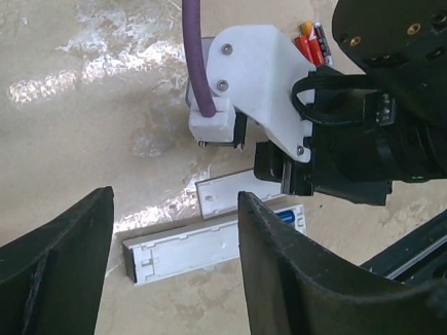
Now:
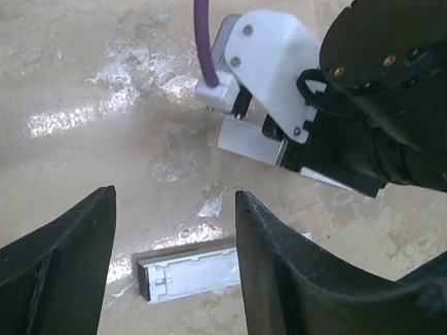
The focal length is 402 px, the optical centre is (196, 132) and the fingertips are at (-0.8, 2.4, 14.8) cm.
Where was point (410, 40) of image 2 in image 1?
[438, 5]
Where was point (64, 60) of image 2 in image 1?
[30, 26]
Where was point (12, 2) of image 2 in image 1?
out of view
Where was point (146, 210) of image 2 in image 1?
[129, 187]
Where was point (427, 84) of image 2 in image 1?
out of view
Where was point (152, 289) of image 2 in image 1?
[139, 270]
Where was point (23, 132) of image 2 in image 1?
out of view
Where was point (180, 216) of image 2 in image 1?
[166, 192]
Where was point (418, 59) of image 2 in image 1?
out of view
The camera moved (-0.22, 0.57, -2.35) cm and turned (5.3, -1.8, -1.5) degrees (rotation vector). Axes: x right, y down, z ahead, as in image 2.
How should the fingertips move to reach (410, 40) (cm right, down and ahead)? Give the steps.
Same point in image 1: (438, 5)
Lens distortion: small
Without the rotation = (438, 5) rotated by (-5.3, 1.8, 1.5) degrees = (452, 49)
Disparity in x = 452 - 410 = 42 px
Pixels from centre = 452 - 196 = 256 px
Depth = (focal length * move right - pixels from centre * move ahead) / disparity = (402 * (-0.22) - 256 * (-2.35)) / 42 = (-88.44 - (-601.6)) / 42 = 513.16 / 42 = 12.2 cm
Right of the camera = (x - centre x) * depth / focal length = (410 - 196) * 12.2 / 402 = 6.5 cm
Down from the camera = (y - centre y) * depth / focal length = (40 - 132) * 12.2 / 402 = -2.8 cm
Offset = (right, down, depth) - fingertips = (6.5, -2.8, 12.2) - (-0.8, 2.4, 14.8) = (7.3, -5.2, -2.6) cm
Between the fingers? no
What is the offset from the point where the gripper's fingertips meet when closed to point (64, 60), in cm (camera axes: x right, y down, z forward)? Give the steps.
Same point in image 1: (30, 26)
Lens distortion: small
Without the rotation = (30, 26) rotated by (-5.3, 1.8, 1.5) degrees = (50, 62)
Disparity in x = 50 - 64 = -14 px
Pixels from centre = 50 - 196 = -146 px
Depth = (focal length * move right - pixels from centre * move ahead) / disparity = (402 * (-0.22) - (-146) * (-2.35)) / (-14) = (-88.44 - 343.1) / (-14) = -431.54 / (-14) = 30.8 cm
Right of the camera = (x - centre x) * depth / focal length = (64 - 196) * 30.8 / 402 = -10.1 cm
Down from the camera = (y - centre y) * depth / focal length = (60 - 132) * 30.8 / 402 = -5.5 cm
Offset = (right, down, depth) - fingertips = (-10.1, -5.5, 30.8) - (-0.8, 2.4, 14.8) = (-9.3, -7.9, 16.0) cm
Between the fingers? no
